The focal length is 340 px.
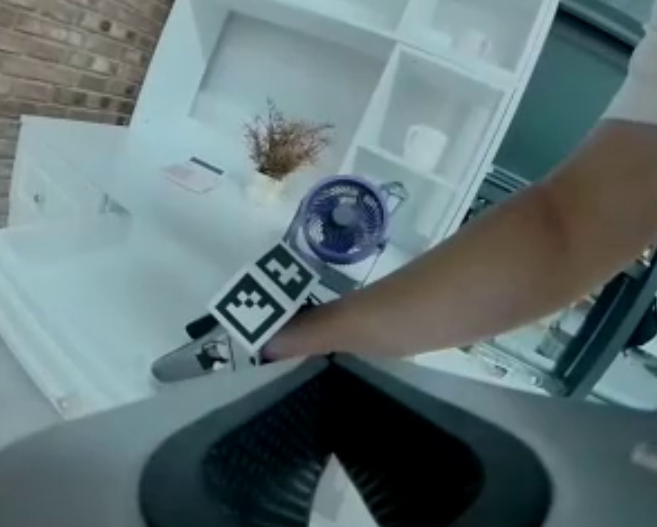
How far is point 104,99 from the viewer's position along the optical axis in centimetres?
91.3

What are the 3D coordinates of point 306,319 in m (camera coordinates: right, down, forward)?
(-0.022, 0.055, 0.335)

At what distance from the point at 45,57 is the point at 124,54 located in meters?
0.28

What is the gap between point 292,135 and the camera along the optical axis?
767mm

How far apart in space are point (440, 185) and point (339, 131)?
0.45 m

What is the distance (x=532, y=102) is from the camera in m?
1.17

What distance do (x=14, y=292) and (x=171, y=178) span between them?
18.15 inches

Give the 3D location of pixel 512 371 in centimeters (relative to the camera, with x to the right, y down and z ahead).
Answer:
(77.1, 47.8, 135.9)

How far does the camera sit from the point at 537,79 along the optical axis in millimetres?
1130

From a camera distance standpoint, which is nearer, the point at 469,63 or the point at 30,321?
the point at 30,321

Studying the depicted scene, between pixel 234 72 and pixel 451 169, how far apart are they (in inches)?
33.11

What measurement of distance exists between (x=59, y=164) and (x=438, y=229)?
0.86 meters

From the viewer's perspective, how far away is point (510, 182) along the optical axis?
1222mm

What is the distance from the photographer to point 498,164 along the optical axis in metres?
1.29

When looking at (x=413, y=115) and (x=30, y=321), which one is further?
(x=413, y=115)

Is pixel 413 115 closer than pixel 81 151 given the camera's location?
No

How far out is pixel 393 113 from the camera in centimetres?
93.5

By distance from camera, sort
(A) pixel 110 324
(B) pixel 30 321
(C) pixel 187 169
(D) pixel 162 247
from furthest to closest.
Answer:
(C) pixel 187 169
(D) pixel 162 247
(A) pixel 110 324
(B) pixel 30 321

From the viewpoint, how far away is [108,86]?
0.90m

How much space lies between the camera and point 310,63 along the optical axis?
99.7 centimetres

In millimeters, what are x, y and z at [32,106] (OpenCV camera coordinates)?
(-853, -409, 704)

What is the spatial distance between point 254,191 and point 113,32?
71.6 centimetres

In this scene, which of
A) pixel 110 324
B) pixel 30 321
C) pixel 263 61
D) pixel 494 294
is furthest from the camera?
pixel 263 61
